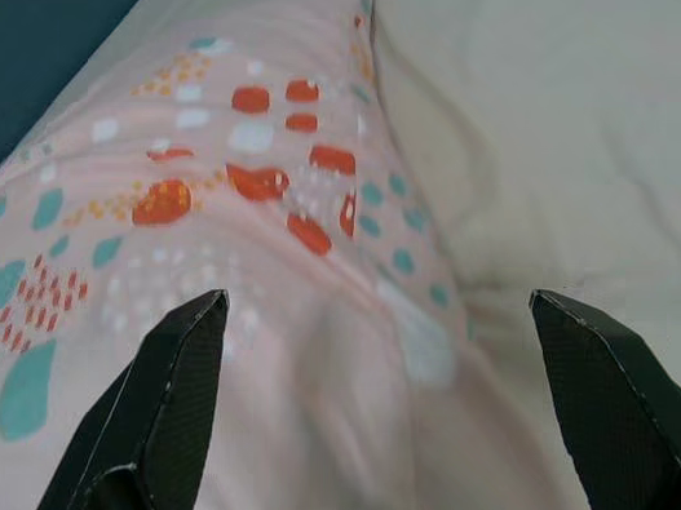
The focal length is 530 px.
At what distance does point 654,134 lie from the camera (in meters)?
0.41

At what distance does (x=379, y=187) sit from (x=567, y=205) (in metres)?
0.20

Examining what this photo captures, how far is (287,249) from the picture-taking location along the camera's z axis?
21.2 centimetres

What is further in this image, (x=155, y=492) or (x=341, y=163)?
(x=341, y=163)

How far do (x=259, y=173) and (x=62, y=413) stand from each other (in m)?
0.13

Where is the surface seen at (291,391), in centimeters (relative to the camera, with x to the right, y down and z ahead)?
(-1.6, 4.4, 17.2)

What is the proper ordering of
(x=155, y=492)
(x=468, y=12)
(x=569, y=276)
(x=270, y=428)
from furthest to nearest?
1. (x=468, y=12)
2. (x=569, y=276)
3. (x=270, y=428)
4. (x=155, y=492)

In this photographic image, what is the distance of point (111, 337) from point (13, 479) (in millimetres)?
52

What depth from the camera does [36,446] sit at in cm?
17.3

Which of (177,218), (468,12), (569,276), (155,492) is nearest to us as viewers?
(155,492)

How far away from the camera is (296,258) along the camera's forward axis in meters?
0.21

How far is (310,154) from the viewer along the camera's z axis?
276 mm

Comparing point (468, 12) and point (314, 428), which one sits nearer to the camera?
point (314, 428)

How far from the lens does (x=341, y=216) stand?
249mm

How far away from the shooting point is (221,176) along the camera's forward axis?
0.24 m

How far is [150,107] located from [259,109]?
0.06 meters

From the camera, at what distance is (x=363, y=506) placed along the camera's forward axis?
15.9 cm

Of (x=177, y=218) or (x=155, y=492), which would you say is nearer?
(x=155, y=492)

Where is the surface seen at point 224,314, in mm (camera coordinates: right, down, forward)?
(-25, 12, 111)

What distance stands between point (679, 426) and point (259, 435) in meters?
0.12

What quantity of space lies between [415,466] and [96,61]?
728mm

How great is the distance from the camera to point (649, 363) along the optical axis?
0.270 feet

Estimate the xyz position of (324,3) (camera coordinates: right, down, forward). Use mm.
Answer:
(-13, -215, 440)
